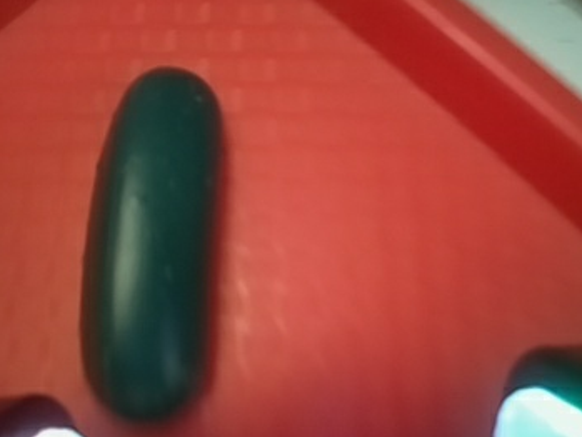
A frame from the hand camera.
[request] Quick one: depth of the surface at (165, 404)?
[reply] Around 0.101m.
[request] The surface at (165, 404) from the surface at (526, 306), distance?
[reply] Just about 0.081m.
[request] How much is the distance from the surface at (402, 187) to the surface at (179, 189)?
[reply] Roughly 0.052m.
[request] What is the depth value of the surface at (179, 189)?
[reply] Maybe 0.109m.
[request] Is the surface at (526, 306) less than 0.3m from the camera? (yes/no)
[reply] Yes.
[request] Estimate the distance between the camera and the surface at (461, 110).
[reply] That's 0.132m.
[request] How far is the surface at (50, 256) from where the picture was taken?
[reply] The surface at (50, 256) sits about 0.119m away.
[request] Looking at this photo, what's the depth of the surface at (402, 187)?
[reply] Somewhere near 0.128m.
